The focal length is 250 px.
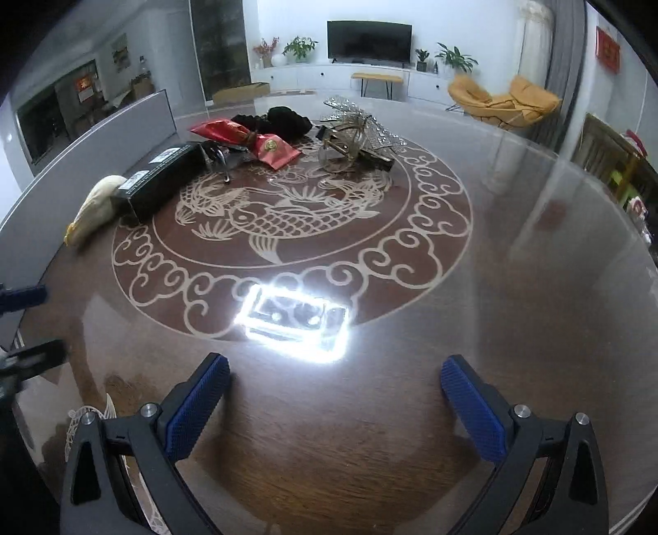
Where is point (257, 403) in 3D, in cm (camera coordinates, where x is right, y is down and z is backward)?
(-3.6, 5.7, -10.6)

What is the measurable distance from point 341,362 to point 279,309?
1.78 inches

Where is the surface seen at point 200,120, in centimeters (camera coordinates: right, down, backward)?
(-28.2, -34.2, -39.9)

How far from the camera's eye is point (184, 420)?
65 millimetres

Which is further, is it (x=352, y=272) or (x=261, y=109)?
(x=261, y=109)

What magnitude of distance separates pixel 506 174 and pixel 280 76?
122.13 inches

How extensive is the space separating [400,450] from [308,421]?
4.4 cm

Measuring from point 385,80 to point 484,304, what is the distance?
8.558 feet

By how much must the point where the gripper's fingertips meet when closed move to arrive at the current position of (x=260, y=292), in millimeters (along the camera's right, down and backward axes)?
(-44, -30, -14)

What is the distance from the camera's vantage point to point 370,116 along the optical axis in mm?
193

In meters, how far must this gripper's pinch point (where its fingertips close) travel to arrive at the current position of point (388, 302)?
0.040

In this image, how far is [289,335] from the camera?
12.8 cm

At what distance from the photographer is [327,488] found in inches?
3.26

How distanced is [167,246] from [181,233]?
0.016m

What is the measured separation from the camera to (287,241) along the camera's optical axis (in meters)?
0.167

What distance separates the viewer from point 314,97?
429 mm

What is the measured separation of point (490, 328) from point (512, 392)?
0.041m

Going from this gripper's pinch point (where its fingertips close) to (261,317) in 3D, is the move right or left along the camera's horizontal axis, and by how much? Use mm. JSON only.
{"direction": "left", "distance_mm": 40}

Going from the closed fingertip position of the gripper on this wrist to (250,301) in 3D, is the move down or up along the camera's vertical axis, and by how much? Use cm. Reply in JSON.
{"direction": "up", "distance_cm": 2.6}

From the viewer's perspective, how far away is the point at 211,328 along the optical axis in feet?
0.426

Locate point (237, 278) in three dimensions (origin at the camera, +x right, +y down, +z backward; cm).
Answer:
(-5.9, -0.2, -15.0)

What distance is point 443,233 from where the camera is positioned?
0.564 feet

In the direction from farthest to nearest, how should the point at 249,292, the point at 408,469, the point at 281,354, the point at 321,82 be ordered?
1. the point at 321,82
2. the point at 249,292
3. the point at 281,354
4. the point at 408,469

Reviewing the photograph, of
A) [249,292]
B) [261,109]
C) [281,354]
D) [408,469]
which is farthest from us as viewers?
[261,109]

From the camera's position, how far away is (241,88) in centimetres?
202.7

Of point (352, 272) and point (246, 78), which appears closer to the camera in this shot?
point (352, 272)

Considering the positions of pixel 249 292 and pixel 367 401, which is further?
pixel 249 292
